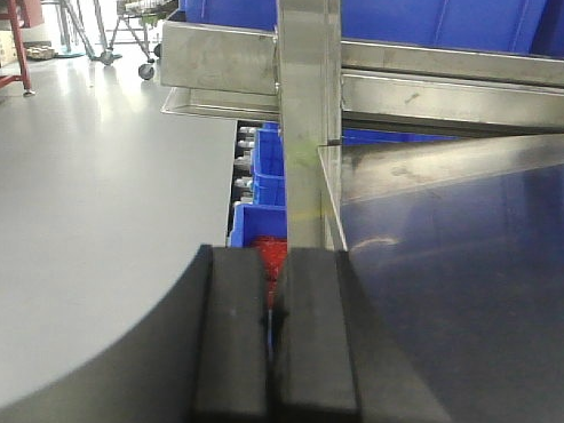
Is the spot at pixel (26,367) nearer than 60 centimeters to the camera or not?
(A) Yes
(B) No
(B)
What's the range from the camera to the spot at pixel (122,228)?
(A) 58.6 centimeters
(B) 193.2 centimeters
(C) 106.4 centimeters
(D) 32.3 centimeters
(B)
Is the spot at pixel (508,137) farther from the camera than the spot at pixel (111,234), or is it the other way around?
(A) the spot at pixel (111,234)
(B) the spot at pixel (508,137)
(A)
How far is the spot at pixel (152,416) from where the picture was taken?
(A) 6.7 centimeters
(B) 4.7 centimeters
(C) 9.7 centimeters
(A)
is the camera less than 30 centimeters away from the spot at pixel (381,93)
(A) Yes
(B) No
(B)
